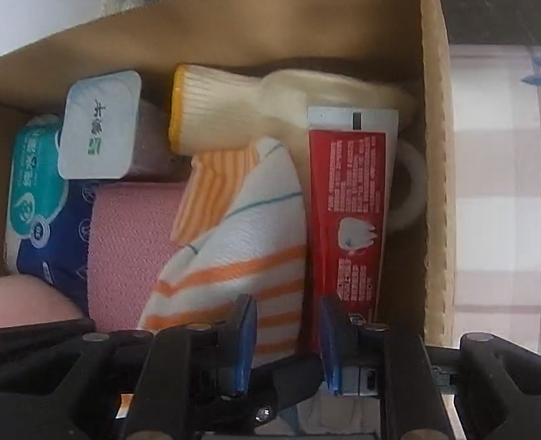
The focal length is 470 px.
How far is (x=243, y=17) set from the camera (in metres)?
0.191

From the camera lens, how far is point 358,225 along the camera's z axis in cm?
20.7

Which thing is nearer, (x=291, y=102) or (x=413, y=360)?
(x=413, y=360)

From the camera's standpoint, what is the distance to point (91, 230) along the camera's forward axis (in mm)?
285

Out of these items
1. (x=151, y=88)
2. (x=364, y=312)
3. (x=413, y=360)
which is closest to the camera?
(x=413, y=360)

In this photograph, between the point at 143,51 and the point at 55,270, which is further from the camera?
the point at 55,270

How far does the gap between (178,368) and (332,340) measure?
38 mm

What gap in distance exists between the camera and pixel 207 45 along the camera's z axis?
218 millimetres

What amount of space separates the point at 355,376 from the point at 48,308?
22.9 cm

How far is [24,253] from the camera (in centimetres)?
28.2

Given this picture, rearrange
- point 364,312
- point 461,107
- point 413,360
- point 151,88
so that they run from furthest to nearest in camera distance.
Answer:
point 151,88 → point 461,107 → point 364,312 → point 413,360

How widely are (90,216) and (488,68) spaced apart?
10.18 inches

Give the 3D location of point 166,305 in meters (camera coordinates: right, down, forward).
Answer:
(-0.044, 0.036, 0.194)

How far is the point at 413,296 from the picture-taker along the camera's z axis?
0.212m

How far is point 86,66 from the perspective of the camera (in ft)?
0.810

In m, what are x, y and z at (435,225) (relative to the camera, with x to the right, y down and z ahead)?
(0.047, 0.002, 0.131)

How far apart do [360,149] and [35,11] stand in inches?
34.12

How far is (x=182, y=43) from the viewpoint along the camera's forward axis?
0.217 m

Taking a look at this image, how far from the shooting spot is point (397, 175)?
219 mm

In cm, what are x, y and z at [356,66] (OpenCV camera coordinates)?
(4.2, -7.5, 22.1)

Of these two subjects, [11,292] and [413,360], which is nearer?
[413,360]

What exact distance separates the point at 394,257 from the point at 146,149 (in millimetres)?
145

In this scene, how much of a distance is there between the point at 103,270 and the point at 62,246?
3.1cm
